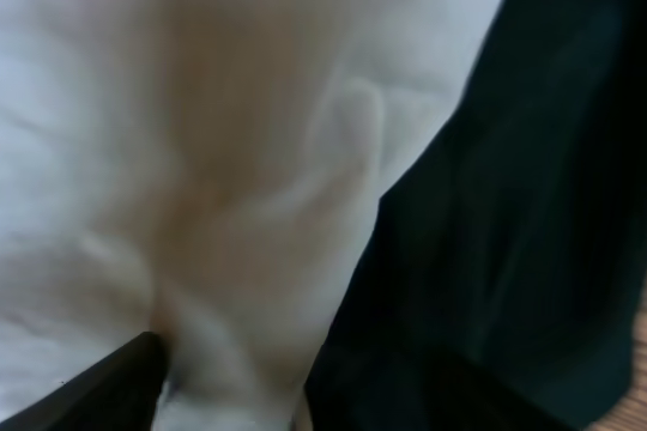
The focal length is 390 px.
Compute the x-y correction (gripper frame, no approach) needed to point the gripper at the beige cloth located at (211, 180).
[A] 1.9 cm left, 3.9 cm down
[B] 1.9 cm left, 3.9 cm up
[B] 1.9 cm left, 3.9 cm up
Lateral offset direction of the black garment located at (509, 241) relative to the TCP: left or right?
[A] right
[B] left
[A] right
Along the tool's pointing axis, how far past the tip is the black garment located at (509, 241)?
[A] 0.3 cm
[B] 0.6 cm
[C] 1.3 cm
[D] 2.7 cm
[D] 2.7 cm
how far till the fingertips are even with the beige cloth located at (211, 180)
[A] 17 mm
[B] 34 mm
[A] 17 mm
